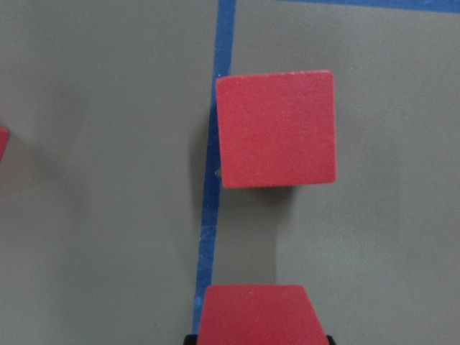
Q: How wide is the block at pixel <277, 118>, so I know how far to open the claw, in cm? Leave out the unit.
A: 5.0
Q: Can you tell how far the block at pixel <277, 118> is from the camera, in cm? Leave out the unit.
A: 14.2
